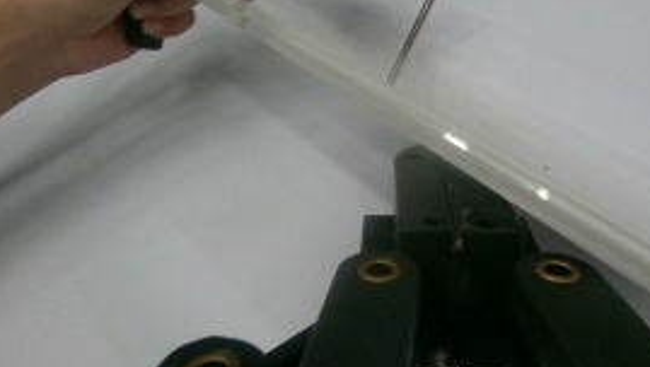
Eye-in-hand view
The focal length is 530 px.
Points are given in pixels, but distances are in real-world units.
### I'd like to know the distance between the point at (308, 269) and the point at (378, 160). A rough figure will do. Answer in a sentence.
I get 3 inches.

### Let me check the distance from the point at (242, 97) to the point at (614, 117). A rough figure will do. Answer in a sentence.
It's about 10 inches.

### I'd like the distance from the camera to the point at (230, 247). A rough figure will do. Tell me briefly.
Roughly 12 inches from the viewpoint.

